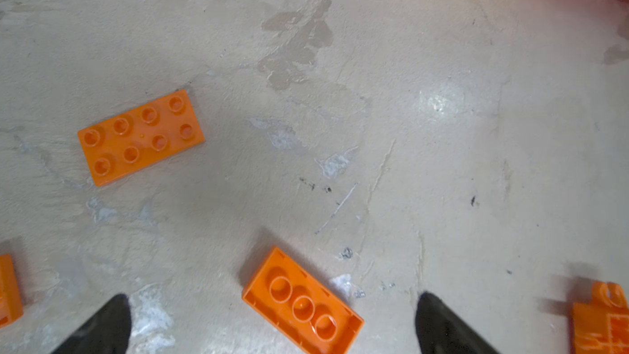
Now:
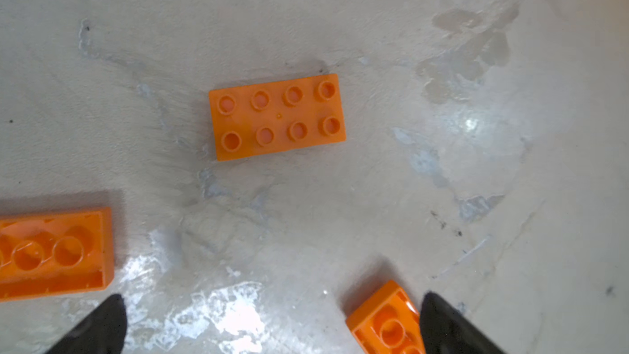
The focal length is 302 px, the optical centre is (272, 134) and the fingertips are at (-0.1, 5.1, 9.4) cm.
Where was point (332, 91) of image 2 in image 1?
[180, 103]
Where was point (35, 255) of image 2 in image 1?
out of view
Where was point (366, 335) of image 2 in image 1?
[260, 298]
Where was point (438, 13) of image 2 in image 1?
[265, 19]
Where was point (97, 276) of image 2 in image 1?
[3, 315]
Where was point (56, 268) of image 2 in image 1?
out of view
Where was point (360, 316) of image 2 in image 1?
[249, 284]
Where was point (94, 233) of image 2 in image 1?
out of view
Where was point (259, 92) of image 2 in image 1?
[118, 121]
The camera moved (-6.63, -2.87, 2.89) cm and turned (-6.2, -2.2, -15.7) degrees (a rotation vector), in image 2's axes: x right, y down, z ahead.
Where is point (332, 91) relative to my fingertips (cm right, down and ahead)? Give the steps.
Same point in image 1: (180, 103)
Lens distortion: small
Without the rotation = (180, 103) rotated by (6.2, 2.2, 15.7) degrees = (207, 48)
Disparity in x = 207 − 332 = -125 px
Pixels from centre = 207 − 272 = -65 px
Depth = (focal length × move right − pixels from centre × move ahead) ÷ disparity = (302 × (-6.63) − (-65) × 2.89) ÷ (-125) = (-2002.26 − (-187.85)) ÷ (-125) = -1814.41 ÷ (-125) = 14.5 cm
Right of the camera ≈ 2.9 cm
Down from the camera ≈ -1.9 cm
From the fingertips = (right, down, depth) − fingertips = (2.9, -1.9, 14.5) − (-0.1, 5.1, 9.4) = (3.0, -7.0, 5.1) cm
Would closing now pinch that exact spot? no
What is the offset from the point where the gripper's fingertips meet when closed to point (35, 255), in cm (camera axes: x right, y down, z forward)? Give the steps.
Same point in image 1: out of view, so can't triangulate
Depth ≈ 12.9 cm
Right of the camera ≈ -10.1 cm
Down from the camera ≈ 4.9 cm
From the fingertips = (right, down, depth) − fingertips = (-10.1, 4.9, 12.9) − (-0.1, 5.1, 9.4) = (-10.0, -0.2, 3.5) cm
Would closing now pinch that exact spot? no
